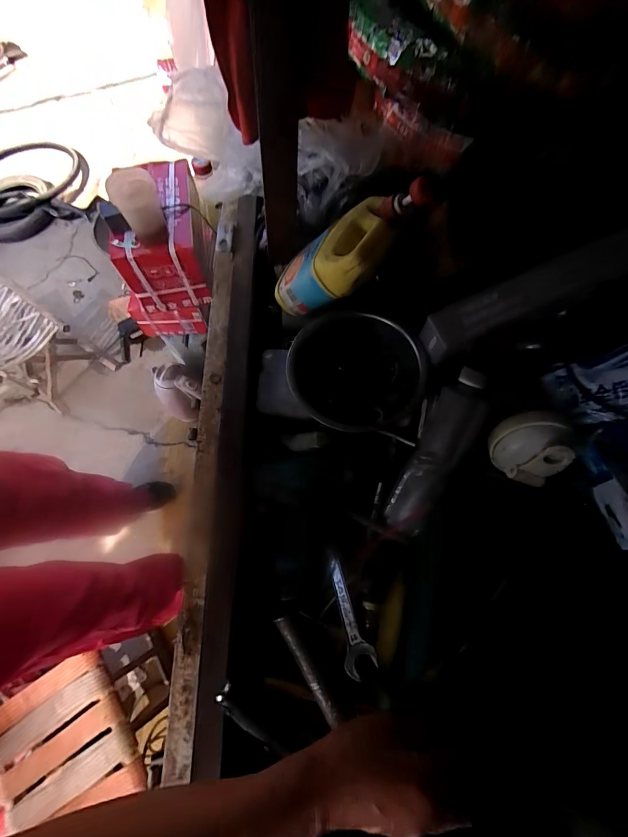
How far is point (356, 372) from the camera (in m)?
0.493
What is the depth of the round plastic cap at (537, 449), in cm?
44.5
